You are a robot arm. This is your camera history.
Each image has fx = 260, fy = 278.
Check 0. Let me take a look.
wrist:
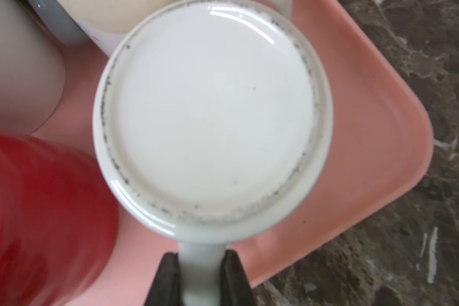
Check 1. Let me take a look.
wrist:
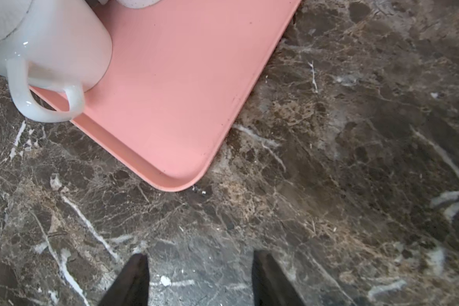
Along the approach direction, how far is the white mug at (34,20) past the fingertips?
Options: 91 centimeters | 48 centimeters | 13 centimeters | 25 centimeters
13 centimeters

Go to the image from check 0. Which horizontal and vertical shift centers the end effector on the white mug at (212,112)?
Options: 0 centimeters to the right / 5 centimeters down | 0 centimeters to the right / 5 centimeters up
0 centimeters to the right / 5 centimeters up

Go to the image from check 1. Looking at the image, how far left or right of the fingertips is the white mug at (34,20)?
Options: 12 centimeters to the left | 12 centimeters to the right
12 centimeters to the left

